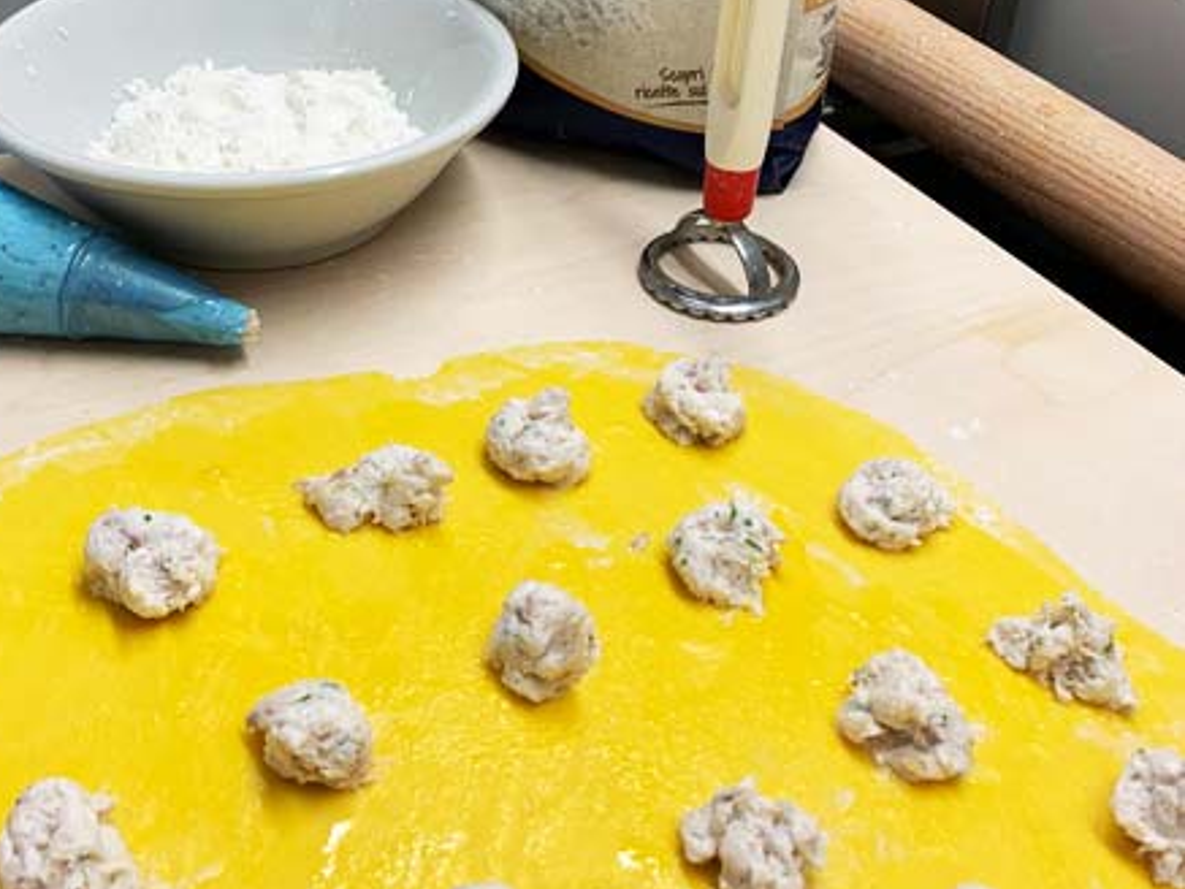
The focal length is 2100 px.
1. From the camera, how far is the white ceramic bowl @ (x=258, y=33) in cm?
Roughly 72.3cm.
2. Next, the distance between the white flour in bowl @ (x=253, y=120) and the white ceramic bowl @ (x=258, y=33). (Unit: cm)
Just about 6.3cm.
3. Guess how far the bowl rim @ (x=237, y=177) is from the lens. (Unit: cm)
About 61.2cm from the camera.
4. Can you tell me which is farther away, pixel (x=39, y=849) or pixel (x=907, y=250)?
Pixel (x=907, y=250) is the more distant one.
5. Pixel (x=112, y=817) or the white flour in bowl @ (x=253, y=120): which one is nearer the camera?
Pixel (x=112, y=817) is closer to the camera.
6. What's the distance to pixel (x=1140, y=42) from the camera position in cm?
Roughly 80.5cm from the viewpoint.
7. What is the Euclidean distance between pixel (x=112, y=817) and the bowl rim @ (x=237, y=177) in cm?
roughly 19.7cm
